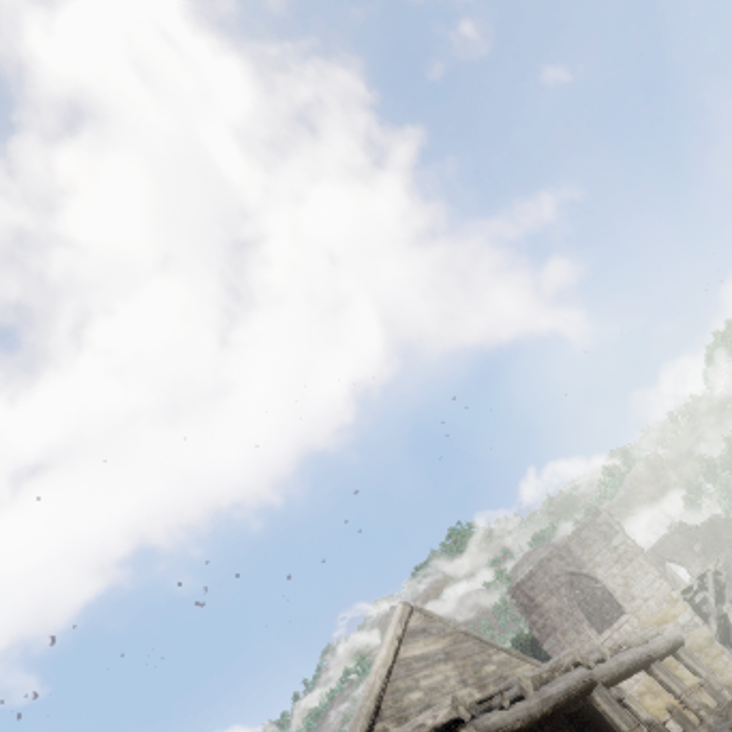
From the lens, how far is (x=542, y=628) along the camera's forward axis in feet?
99.1

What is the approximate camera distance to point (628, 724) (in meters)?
13.2

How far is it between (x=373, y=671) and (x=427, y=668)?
1.61 meters

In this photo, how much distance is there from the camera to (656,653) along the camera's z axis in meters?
17.1

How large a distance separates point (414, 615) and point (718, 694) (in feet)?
27.7

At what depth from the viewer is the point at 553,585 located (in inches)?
1203

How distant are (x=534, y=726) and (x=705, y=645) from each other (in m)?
18.8

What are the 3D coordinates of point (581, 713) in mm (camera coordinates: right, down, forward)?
(5768, 9158, 17427)

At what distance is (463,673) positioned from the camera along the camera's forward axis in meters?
16.2

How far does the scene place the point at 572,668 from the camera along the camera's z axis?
46.5ft

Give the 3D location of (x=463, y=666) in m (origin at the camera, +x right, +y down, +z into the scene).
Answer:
(2.49, 7.21, 16.41)

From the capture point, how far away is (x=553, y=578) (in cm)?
3065

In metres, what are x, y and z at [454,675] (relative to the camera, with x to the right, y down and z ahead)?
(2.22, 7.21, 15.99)

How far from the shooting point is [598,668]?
48.5ft

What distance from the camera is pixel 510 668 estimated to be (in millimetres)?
17363

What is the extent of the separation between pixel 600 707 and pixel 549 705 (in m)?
1.99
